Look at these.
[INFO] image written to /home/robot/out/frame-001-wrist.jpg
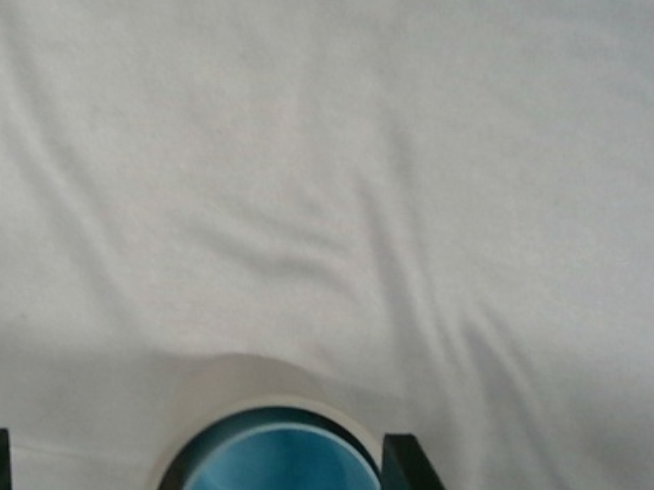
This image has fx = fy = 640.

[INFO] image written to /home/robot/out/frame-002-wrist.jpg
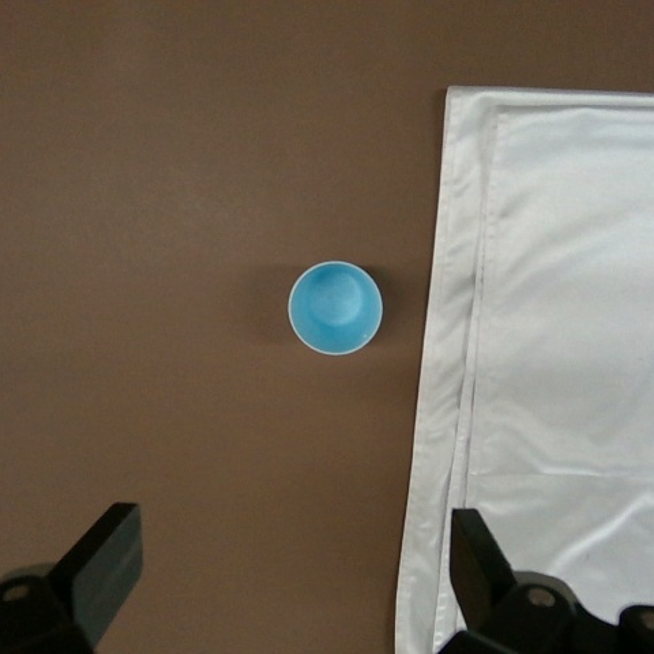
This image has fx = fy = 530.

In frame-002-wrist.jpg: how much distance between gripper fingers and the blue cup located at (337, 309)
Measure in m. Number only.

0.356

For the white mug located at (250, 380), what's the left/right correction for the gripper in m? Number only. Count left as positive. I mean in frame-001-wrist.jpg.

-0.016

